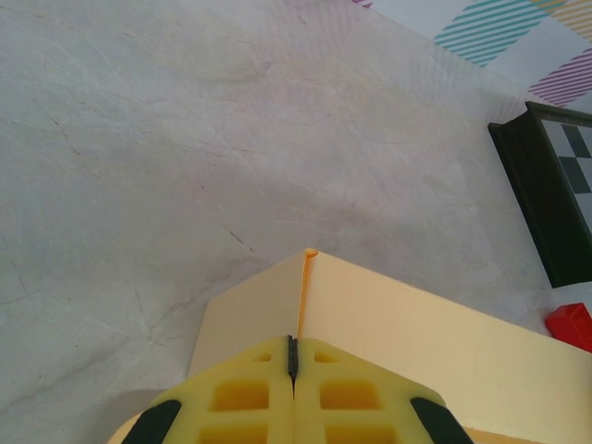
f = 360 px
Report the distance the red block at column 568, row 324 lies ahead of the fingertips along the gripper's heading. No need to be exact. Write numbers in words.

one hundred sixty-six millimetres

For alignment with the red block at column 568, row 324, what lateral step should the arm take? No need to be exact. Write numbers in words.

right two hundred thirty-three millimetres

